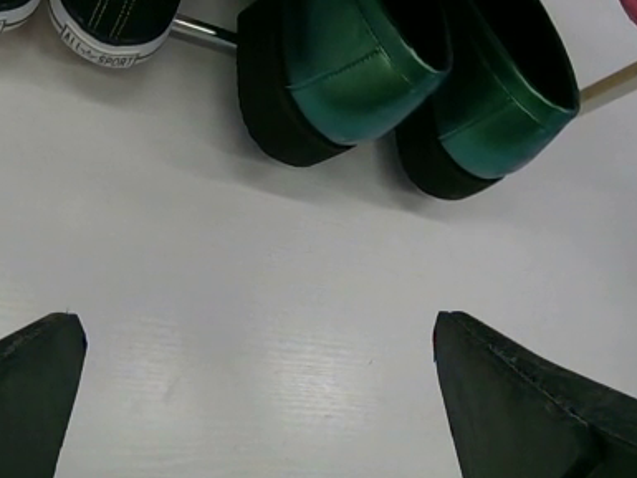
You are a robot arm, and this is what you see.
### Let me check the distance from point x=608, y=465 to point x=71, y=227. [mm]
317 millimeters

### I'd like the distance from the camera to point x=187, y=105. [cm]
39.7 centimeters

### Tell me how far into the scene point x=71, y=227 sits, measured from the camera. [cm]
34.3 centimeters

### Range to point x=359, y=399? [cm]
40.7 centimeters

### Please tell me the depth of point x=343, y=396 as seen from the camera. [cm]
40.2 centimeters

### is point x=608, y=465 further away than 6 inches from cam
Nope

